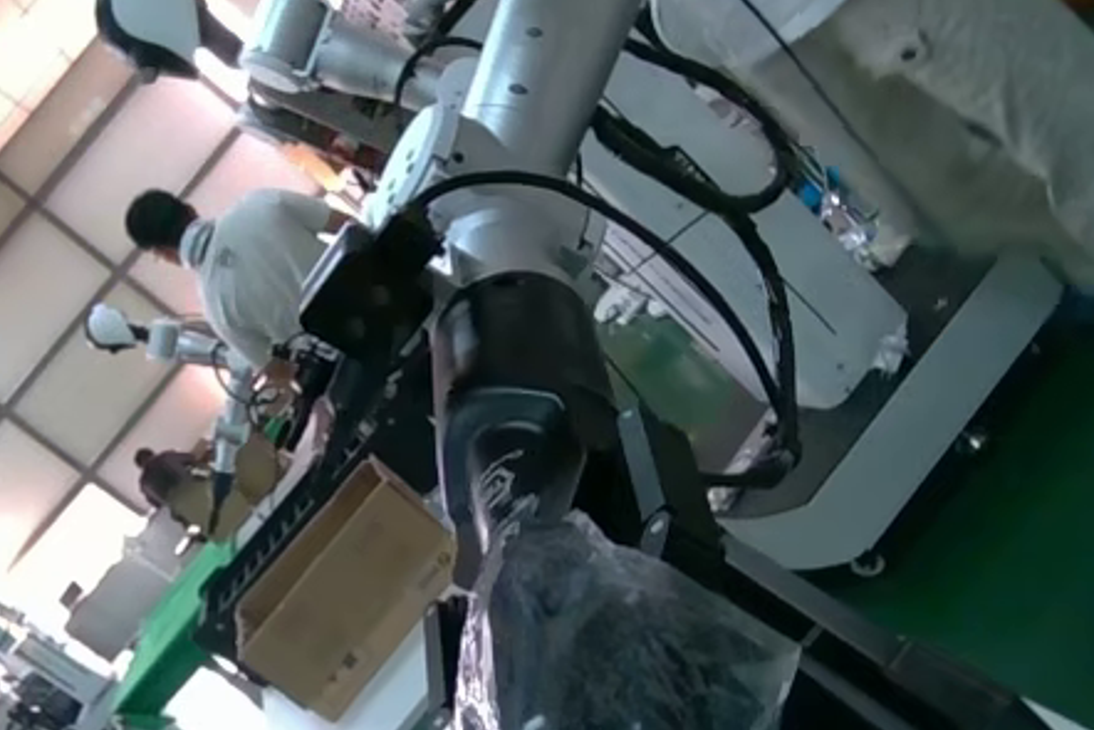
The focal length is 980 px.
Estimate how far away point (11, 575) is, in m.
6.461
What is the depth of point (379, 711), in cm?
122.3
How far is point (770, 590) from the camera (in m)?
0.489
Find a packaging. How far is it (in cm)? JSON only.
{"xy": [370, 565], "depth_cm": 131.3}
